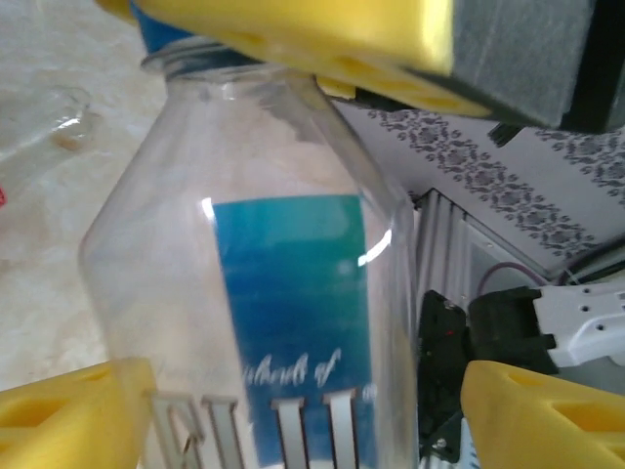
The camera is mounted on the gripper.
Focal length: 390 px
[request] Tell me if the spot at 531,377 is nearer to the camera than 2 in. True or false?
[reply] False.
[request] I'd like the distance from the camera to the spot at 610,350. [inches] Roughly is fine. Reply in plain English.
[reply] The depth is 13 in.
[request] Is the spot at 550,437 more than 6 in from where the picture was taken? True or false?
[reply] False.
[request] Give me the depth of the spot at 133,445. [inches] Roughly is fine. Reply in plain English.
[reply] Somewhere near 3 in.
[request] Camera-to-spot at 555,206 range (inches)? Roughly is fine. Reply in plain English.
[reply] Estimated at 24 in.
[request] How far is the spot at 555,206 located from the spot at 550,437 (inches)? Roughly is fine. Reply in plain English.
[reply] Best guess: 26 in.
[request] At what distance from the camera does the spot at 557,207 appear (inches)? Roughly is fine. Reply in plain English.
[reply] About 24 in from the camera.
[request] depth from camera for the spot at 52,404
[inches] Roughly is fine. Reply in plain English.
[reply] Somewhere near 3 in.
